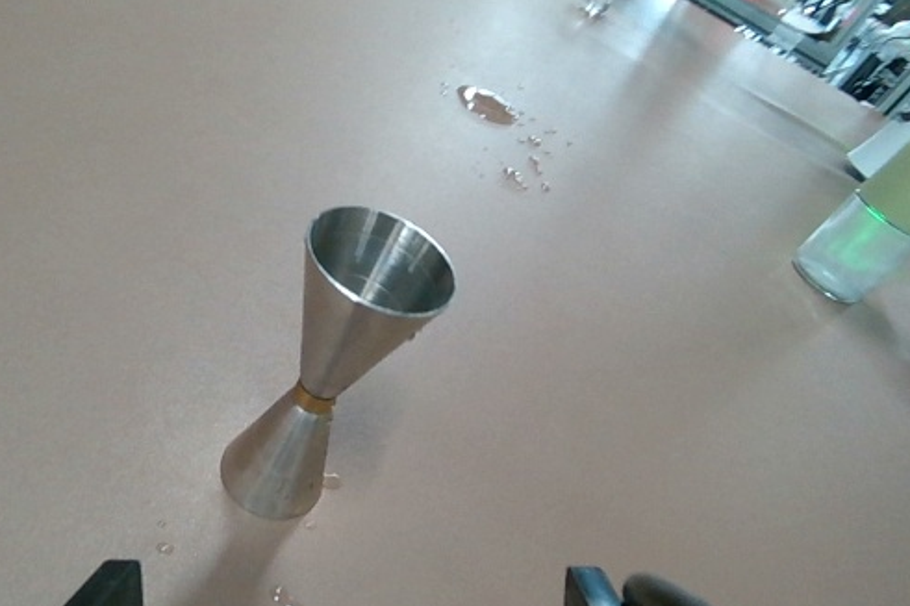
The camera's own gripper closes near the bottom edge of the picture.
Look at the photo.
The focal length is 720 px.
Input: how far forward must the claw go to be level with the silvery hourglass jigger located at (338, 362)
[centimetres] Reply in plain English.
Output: The forward offset of the silvery hourglass jigger located at (338, 362) from the gripper's fingertips along the gripper's pointing direction is 6.2 cm.
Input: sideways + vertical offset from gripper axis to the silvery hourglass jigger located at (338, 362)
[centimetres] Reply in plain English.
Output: To center the silvery hourglass jigger located at (338, 362) on the tool axis, the gripper moves 0.8 cm left and 4.7 cm up.
